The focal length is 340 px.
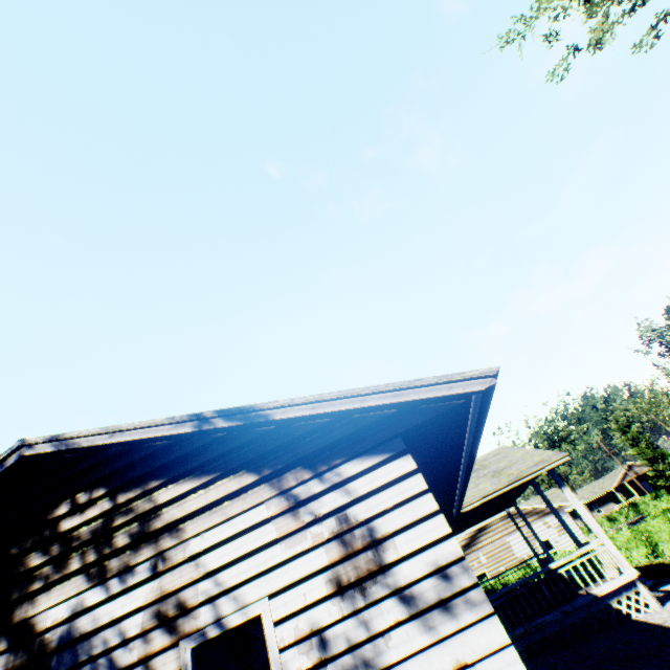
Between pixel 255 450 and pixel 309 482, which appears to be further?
pixel 255 450

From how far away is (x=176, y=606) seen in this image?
3.79 m

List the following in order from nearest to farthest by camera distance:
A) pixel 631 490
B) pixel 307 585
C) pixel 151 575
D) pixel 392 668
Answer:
pixel 392 668, pixel 307 585, pixel 151 575, pixel 631 490

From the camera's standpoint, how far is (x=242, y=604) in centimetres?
365

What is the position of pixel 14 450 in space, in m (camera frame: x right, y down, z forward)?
(-4.77, 1.72, 4.98)

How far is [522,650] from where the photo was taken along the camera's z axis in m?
9.84

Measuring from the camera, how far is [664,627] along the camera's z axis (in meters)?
8.13

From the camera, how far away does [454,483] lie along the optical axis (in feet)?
26.2

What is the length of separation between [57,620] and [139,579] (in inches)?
43.0

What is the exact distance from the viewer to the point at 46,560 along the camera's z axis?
4.50m

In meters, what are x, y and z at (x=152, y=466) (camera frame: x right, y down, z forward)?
(-2.68, 1.92, 4.91)

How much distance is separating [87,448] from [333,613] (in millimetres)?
4043

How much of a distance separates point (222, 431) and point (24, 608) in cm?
311

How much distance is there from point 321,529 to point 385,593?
90 cm

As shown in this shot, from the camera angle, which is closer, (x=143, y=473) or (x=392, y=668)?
(x=392, y=668)

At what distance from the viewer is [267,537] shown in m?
3.96

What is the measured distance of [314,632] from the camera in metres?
3.36

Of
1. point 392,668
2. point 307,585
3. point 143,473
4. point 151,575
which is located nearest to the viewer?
point 392,668

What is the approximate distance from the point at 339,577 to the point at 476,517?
16.5m

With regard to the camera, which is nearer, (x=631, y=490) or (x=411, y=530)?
(x=411, y=530)

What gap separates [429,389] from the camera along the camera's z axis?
3.95m

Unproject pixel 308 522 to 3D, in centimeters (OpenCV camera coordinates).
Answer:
(-31, 221, 394)

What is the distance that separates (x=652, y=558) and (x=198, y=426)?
27.7 meters
